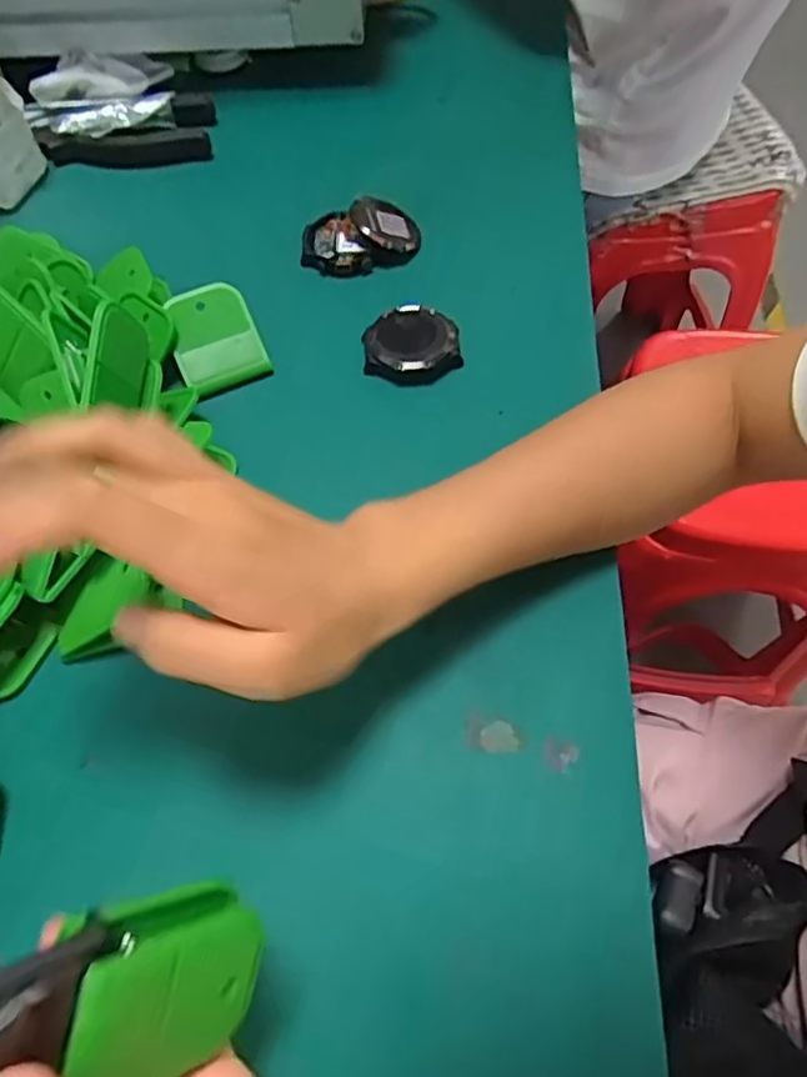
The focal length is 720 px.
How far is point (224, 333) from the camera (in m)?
0.386
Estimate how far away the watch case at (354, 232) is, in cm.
44.5
